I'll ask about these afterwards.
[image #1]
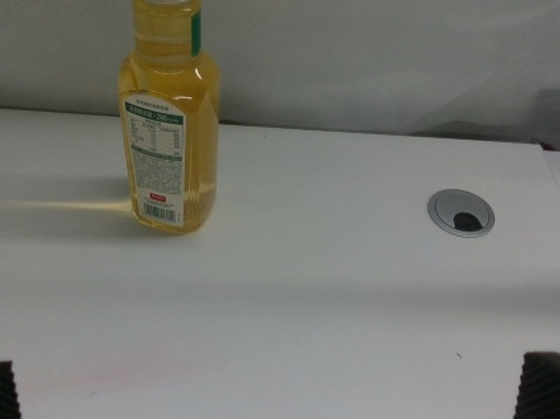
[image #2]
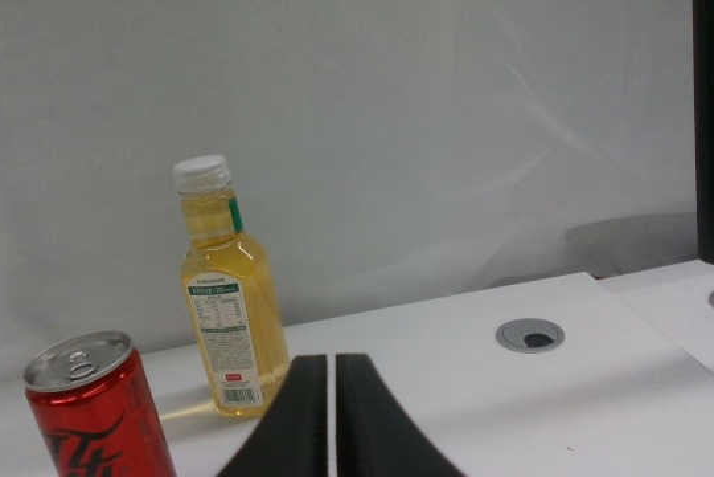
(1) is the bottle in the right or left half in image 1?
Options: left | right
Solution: left
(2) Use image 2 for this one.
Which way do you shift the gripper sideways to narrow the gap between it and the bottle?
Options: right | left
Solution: left
